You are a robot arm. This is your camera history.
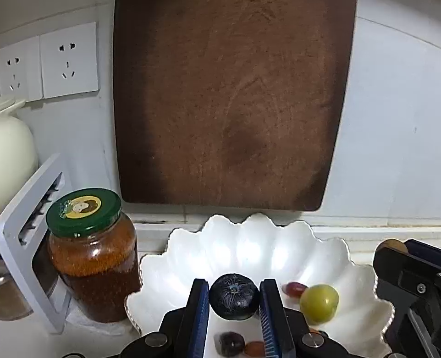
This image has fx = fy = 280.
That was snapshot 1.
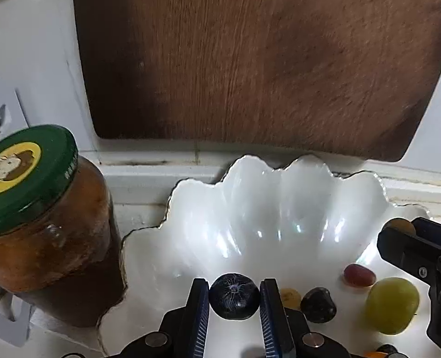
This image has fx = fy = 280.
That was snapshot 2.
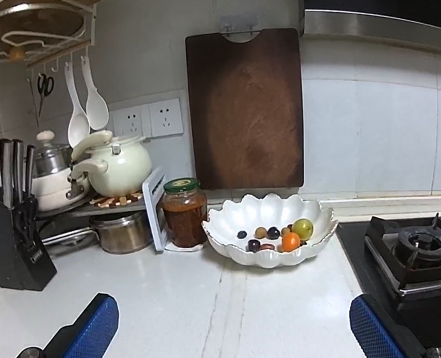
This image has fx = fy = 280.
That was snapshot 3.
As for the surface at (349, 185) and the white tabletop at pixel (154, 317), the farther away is the surface at (349, 185).
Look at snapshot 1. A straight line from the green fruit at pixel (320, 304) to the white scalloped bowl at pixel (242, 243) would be 14.4cm long.
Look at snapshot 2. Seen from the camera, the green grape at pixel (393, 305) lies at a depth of 16.9cm.
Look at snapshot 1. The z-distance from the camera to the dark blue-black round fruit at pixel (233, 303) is 11.0cm.
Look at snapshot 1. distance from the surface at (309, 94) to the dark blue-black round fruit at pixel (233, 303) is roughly 26.2cm
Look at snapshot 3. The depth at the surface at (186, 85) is 68.1cm.
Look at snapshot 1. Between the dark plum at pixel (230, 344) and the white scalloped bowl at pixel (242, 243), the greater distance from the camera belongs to the white scalloped bowl.
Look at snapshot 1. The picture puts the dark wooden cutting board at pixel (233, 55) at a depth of 28.6cm.
